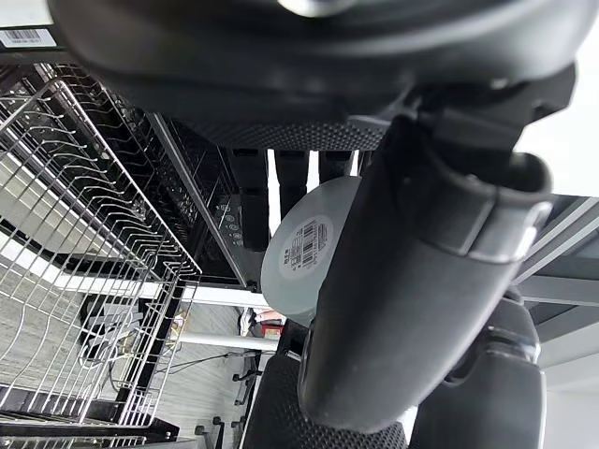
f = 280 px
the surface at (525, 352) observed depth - 10 cm.
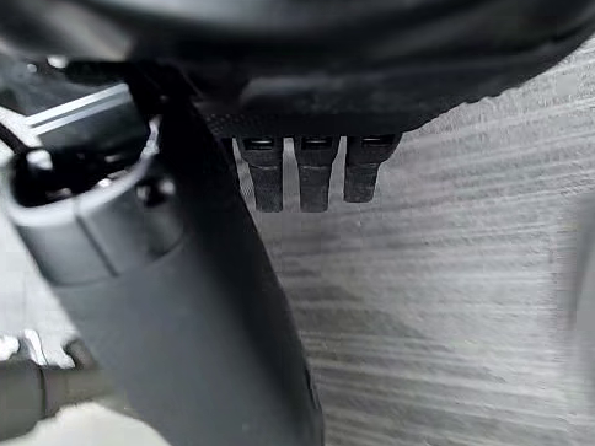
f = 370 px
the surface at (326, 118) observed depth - 8 cm.
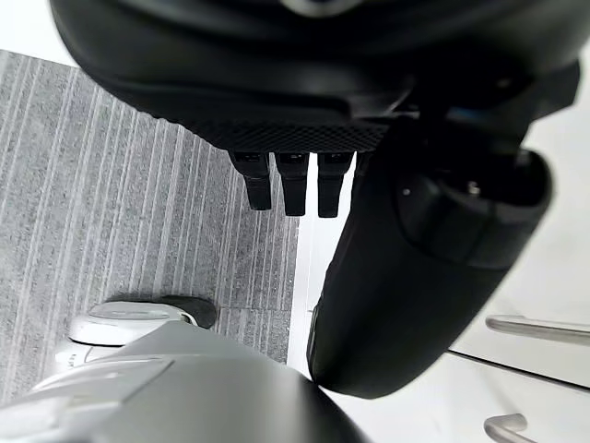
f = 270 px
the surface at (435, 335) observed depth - 5 cm.
